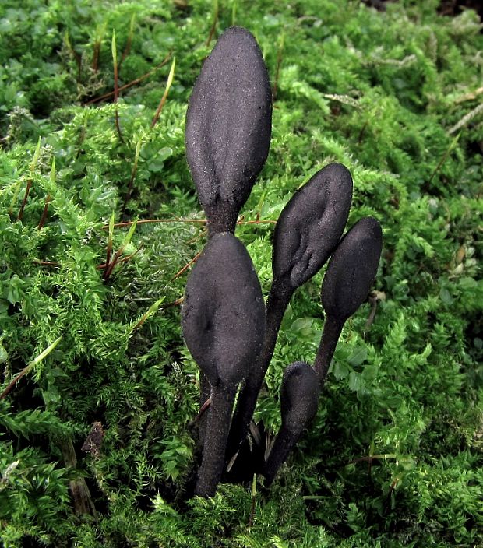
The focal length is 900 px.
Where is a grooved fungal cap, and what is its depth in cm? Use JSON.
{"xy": [229, 121], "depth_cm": 10.6}
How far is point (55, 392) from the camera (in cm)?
12.5
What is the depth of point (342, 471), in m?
0.14
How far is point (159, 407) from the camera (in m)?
0.13
